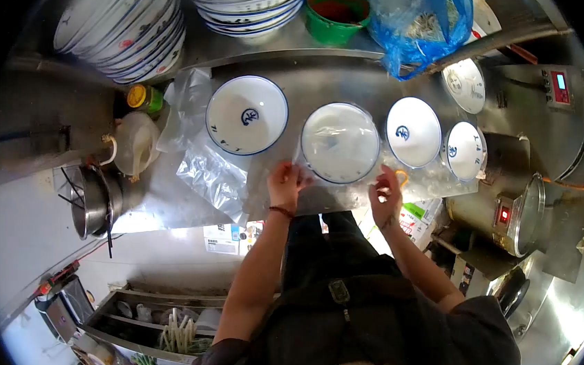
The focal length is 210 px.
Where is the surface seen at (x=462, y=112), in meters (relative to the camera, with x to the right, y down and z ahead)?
(0.596, -0.267, 0.542)

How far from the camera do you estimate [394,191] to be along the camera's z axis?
0.41 meters

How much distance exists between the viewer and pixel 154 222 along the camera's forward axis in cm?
55.0

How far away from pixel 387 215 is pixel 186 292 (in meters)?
1.74

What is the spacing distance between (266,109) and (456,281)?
1.54 metres

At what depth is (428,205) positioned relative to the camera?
1.43 meters

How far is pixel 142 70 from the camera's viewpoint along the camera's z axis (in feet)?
0.96

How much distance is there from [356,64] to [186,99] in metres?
0.48

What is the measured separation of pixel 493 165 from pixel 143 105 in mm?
1889

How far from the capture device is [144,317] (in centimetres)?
120.3

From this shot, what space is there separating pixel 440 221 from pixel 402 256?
151.6 cm

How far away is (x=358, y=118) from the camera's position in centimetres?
44.6

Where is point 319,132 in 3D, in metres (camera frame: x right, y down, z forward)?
(0.059, -0.108, 0.449)

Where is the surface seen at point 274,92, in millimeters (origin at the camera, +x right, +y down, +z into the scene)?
(-39, -197, 438)

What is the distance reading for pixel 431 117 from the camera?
0.53 meters

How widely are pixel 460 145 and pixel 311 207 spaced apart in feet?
1.76

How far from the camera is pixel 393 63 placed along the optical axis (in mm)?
337

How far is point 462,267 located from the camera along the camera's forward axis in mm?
978
